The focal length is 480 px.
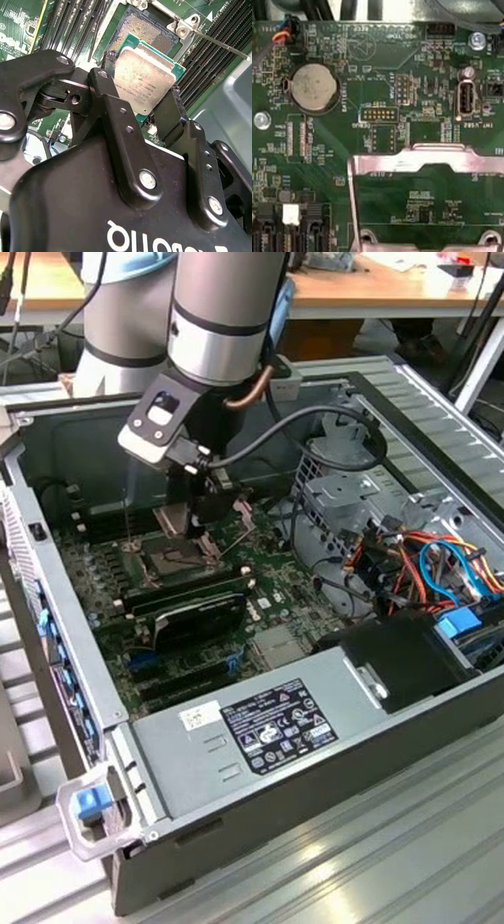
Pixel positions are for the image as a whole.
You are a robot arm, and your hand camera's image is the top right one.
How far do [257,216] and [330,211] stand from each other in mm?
32

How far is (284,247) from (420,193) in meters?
0.065

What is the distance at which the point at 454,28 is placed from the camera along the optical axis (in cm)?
21.0

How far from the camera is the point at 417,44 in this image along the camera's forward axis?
0.216 meters

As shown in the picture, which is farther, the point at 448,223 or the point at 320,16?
the point at 320,16

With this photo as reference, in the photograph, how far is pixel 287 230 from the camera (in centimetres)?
20.6

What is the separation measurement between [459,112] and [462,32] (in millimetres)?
38

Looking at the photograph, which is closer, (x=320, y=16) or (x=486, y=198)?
(x=486, y=198)

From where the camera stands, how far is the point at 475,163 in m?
0.159

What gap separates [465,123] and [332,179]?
0.210 ft

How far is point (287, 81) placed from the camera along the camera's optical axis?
0.693 feet

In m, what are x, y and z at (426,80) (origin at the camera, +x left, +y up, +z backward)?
(-0.022, 0.019, -0.214)

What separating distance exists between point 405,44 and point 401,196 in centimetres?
6.7

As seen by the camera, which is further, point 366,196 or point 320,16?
point 320,16

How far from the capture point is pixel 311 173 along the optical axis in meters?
0.213

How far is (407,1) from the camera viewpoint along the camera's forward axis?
0.763ft

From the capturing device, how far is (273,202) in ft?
0.696

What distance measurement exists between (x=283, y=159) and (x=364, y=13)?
7.9 cm

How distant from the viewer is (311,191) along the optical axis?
8.31 inches

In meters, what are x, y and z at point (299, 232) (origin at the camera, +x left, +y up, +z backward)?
(0.035, -0.047, -0.206)

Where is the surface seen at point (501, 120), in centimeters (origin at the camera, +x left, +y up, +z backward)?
(-5.4, 0.2, -21.0)
